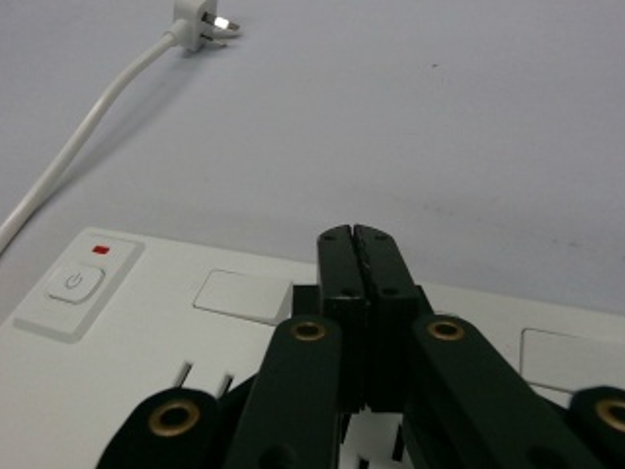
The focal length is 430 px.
**Question:** please estimate depth for the surface at (381,184)
[millimetres]
**Answer:** 176

**Question:** For the surface at (272,169) and the surface at (508,217), whose distance to the camera is larger?
**Answer:** surface at (272,169)

**Question:** Q: distance between the surface at (125,305) and the surface at (381,184), in millimetres?
**Answer:** 106

**Question:** How far does the camera sit from the surface at (118,139), in millimetres?
**Answer:** 237

**Question:** Checking: how far is the surface at (125,305) from my camera right now, in millimetres?
**Answer:** 128

**Question:** How far away does the surface at (4,131) sit from the point where this was shot, in millimetres?
**Answer:** 270

**Question:** Tell me the distance from the viewpoint to the surface at (137,139). [millimetres]
**Answer:** 233

